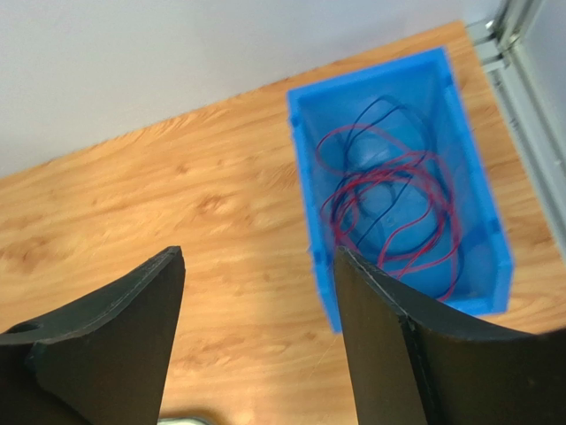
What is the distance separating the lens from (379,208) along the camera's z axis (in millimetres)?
445

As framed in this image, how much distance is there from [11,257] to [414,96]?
61.5 centimetres

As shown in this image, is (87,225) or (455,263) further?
(87,225)

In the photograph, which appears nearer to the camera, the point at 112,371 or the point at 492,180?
the point at 112,371

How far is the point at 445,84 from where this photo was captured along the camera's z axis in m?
0.35

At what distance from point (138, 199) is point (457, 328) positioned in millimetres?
526

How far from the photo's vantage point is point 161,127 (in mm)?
559

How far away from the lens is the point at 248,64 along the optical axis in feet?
1.59

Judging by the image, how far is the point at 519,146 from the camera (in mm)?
453

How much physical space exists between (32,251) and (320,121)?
0.48 m

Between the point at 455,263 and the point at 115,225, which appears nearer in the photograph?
the point at 455,263

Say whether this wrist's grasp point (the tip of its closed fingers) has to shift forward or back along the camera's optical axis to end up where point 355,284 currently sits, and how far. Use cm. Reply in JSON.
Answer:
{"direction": "back", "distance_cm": 3.6}

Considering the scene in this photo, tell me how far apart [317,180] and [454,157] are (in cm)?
12.9

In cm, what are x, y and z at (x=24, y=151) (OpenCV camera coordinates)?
(-40.2, -9.4, 56.3)

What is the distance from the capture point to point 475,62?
0.47 metres

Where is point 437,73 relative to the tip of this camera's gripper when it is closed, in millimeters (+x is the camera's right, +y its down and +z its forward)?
(153, -146, 212)

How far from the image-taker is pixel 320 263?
0.34 meters

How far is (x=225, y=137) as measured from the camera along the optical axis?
52.6cm

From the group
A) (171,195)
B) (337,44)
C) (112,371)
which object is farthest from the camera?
(171,195)

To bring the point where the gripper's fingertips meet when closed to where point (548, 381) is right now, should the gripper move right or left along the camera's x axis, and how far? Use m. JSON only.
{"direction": "right", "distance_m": 0.040}

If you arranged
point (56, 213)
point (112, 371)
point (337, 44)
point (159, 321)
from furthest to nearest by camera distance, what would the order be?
point (56, 213) → point (337, 44) → point (159, 321) → point (112, 371)

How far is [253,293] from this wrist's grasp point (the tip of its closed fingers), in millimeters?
323

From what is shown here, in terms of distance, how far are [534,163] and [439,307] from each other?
44.1cm

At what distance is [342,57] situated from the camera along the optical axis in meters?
0.51

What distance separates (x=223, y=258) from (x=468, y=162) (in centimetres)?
29.5

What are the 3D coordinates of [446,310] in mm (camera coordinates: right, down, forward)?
(35, 21, 85)

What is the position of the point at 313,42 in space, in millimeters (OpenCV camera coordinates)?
(37, -210, 471)
